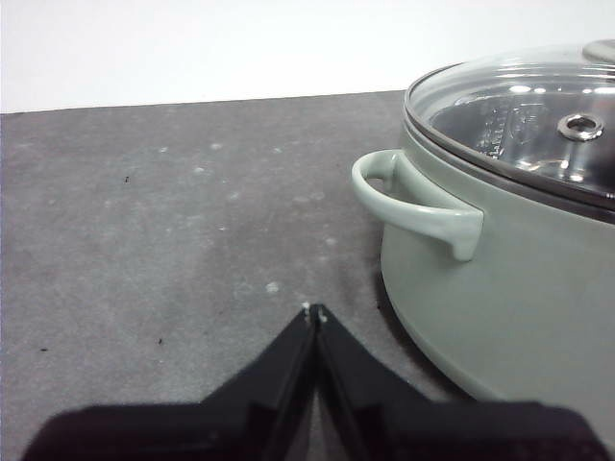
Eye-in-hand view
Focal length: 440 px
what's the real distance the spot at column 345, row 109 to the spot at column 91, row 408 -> It's about 65.4cm.
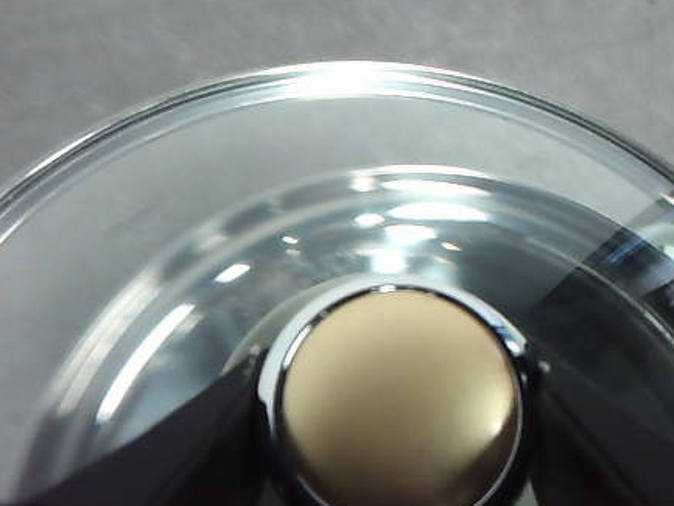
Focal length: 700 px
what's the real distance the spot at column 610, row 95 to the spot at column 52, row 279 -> It's about 41.3cm.
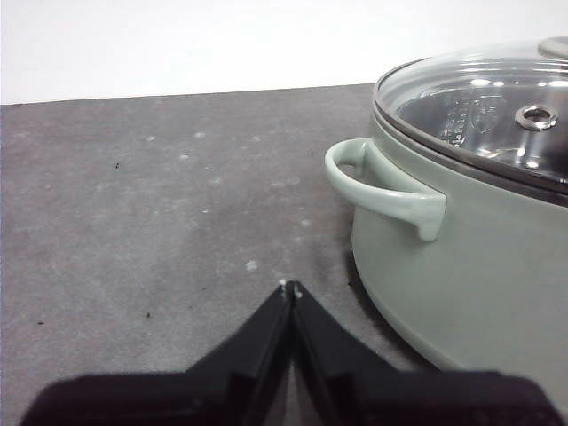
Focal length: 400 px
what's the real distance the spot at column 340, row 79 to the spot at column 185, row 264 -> It's about 54.1cm.
